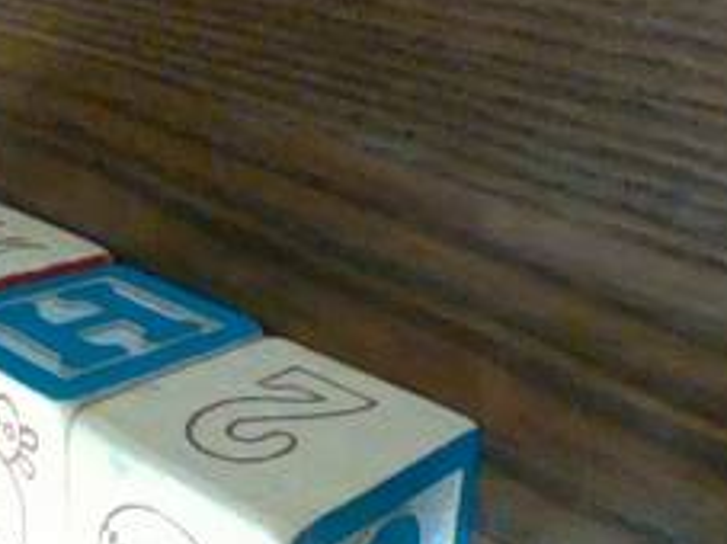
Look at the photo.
How far back from the lens is the spot at pixel x=155, y=440 (cm)?
10.1cm

In the actual world, the spot at pixel x=155, y=440 is how far from the spot at pixel x=533, y=392 (cm)?
3.8cm

the depth at the spot at pixel x=280, y=152 (cm)?
12.1cm

